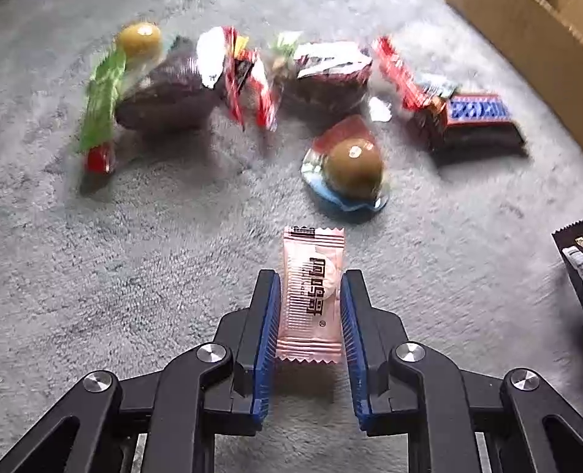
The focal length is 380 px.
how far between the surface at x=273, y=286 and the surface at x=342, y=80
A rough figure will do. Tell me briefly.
Estimated: 11 cm.
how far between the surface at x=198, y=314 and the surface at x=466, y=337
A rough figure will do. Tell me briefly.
Estimated: 11 cm.
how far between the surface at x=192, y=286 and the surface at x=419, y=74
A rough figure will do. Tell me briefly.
Estimated: 18 cm.
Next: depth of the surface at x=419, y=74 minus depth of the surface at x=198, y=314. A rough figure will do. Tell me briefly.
Looks like 7 cm.
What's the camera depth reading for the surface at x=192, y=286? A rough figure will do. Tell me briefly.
Roughly 14 cm.
